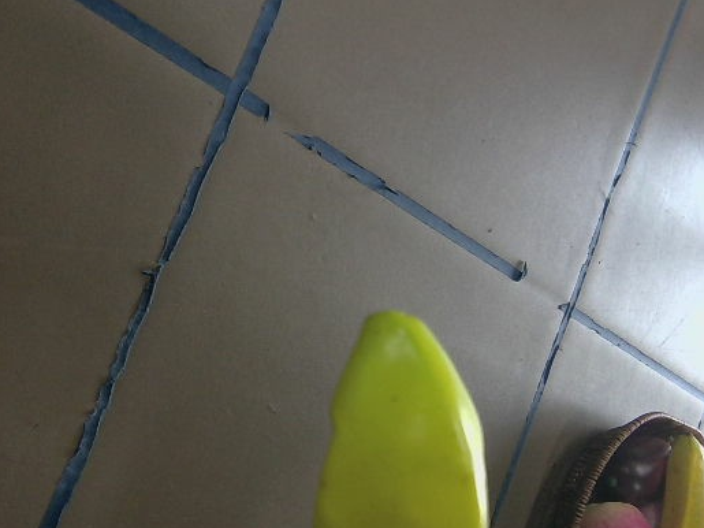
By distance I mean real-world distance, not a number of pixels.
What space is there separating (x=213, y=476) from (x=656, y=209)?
1.764 feet

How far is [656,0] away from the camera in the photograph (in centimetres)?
61.7

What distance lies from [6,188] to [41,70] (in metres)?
0.057

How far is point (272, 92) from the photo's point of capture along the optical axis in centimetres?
37.3

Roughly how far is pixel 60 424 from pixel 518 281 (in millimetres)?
376

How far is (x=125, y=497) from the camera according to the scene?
1.151ft

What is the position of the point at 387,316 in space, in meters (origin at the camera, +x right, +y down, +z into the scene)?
(0.009, 0.014, 0.163)

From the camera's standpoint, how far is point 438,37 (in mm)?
448

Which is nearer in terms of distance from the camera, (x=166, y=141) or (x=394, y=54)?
(x=166, y=141)

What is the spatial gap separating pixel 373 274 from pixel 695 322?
53.9 centimetres

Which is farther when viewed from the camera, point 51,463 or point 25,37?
point 51,463

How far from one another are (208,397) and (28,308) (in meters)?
0.115

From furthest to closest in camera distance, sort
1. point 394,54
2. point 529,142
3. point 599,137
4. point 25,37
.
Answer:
point 599,137 > point 529,142 > point 394,54 > point 25,37

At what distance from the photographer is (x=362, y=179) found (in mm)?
425

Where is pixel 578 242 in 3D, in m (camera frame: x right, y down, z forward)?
(0.212, -0.020, 0.598)

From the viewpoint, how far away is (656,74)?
63.9 centimetres

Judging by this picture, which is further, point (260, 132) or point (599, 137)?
point (599, 137)

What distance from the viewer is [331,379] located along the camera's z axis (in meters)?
0.434

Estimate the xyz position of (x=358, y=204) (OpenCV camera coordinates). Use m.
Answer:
(0.005, -0.040, 0.425)

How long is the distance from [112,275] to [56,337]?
41 millimetres

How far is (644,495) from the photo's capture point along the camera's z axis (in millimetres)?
638

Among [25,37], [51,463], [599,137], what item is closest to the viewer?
[25,37]

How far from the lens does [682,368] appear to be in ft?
2.581
